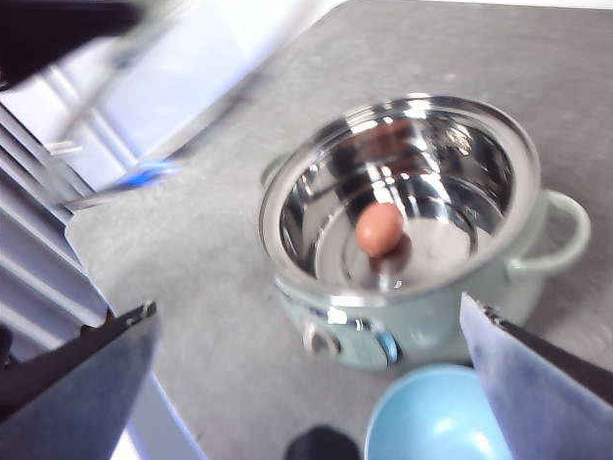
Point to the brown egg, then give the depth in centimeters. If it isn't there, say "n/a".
(378, 231), 40.7 cm
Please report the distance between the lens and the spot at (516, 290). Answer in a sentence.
It's 32.7 cm away.
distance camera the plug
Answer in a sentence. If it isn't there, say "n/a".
n/a
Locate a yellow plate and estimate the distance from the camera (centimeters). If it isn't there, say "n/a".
n/a
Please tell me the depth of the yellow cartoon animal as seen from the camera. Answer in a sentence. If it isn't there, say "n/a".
n/a
